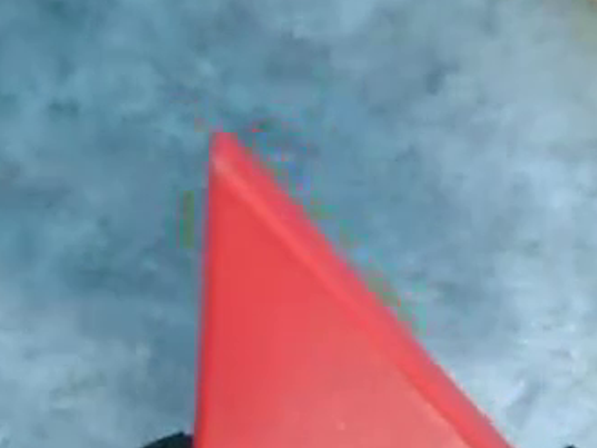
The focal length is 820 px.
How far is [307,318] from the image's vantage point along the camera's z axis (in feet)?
0.317

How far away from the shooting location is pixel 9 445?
14.3 cm

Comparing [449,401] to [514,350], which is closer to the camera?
[449,401]

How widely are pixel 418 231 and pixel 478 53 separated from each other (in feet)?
0.088

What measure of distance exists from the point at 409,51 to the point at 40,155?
5.5 centimetres

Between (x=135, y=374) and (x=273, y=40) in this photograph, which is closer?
(x=273, y=40)

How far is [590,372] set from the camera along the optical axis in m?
0.135

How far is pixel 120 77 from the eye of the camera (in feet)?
0.383

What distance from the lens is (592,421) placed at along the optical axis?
0.455 feet

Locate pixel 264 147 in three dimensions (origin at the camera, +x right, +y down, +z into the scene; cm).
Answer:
(-0.5, -1.1, 12.0)

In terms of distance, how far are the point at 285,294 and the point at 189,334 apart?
1.66 inches

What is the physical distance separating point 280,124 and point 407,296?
3.4 centimetres

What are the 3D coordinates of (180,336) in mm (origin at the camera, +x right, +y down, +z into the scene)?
(-19, 18, 133)

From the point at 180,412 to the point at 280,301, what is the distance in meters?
0.053

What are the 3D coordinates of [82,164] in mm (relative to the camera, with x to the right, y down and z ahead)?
(-32, -9, 122)

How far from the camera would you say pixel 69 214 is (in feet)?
0.410

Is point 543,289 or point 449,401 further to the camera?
point 543,289

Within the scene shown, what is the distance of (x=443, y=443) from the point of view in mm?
104

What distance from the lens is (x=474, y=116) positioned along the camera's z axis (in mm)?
118

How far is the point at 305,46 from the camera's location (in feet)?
0.376

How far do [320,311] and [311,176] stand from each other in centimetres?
3.1
